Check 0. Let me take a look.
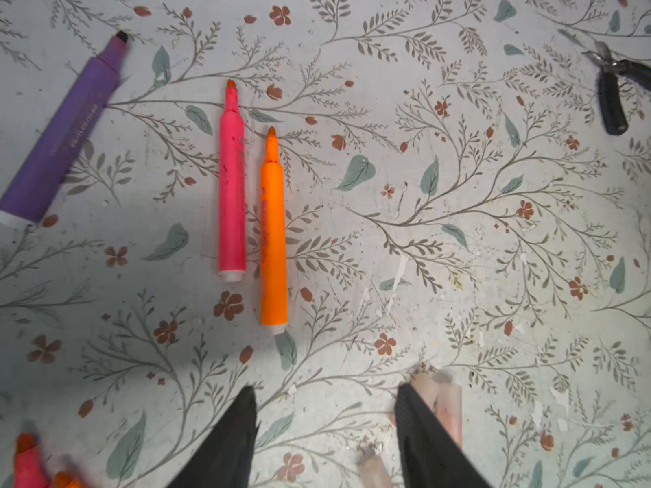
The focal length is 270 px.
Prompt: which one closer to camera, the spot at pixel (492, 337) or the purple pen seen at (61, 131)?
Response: purple pen seen at (61, 131)

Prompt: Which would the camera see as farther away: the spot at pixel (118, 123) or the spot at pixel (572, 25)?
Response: spot at pixel (572, 25)

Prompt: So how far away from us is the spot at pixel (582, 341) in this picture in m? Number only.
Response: 0.222

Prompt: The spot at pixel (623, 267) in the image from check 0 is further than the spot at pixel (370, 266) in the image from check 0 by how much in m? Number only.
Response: 0.054

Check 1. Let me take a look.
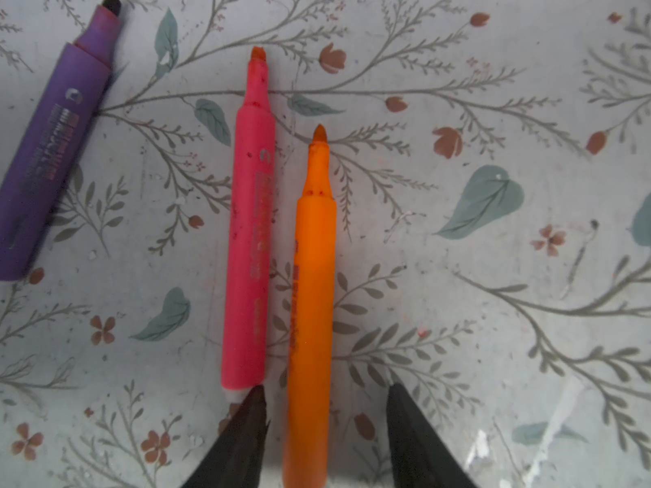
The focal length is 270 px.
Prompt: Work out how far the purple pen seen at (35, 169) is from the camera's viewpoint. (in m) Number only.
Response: 0.109

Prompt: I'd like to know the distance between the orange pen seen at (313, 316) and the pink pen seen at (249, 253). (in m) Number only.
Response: 0.031

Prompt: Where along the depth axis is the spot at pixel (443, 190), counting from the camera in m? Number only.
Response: 0.104

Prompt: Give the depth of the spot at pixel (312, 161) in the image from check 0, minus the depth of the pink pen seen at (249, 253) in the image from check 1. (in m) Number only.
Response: 0.096

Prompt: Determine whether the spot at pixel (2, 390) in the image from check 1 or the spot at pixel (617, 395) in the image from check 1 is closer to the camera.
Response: spot at pixel (617, 395) in the image from check 1

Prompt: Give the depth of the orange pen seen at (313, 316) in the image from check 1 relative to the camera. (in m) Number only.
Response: 0.092

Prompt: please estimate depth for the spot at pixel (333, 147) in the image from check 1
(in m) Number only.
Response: 0.109

